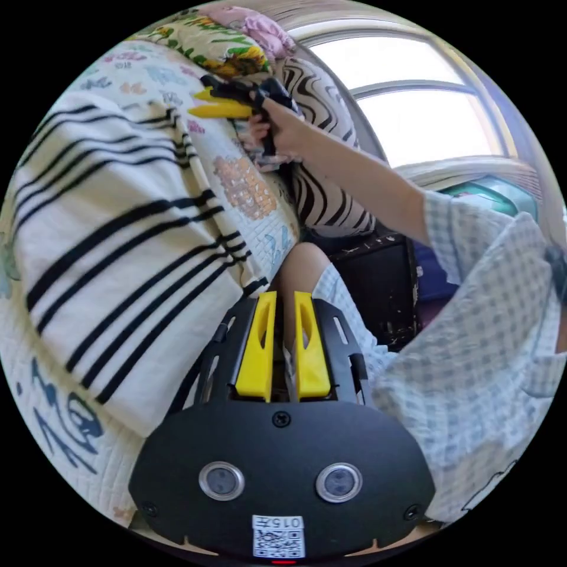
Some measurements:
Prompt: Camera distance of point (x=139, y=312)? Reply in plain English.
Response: Point (x=139, y=312) sits 2.2 in from the camera.

